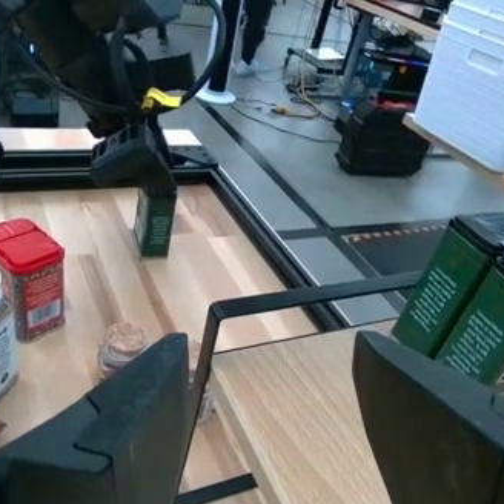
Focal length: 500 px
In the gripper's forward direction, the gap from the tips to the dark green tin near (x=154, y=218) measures 41.7 cm.
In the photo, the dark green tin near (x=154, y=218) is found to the left of the gripper.
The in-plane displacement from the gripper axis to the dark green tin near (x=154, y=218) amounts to 8.6 cm left and 7.7 cm down.
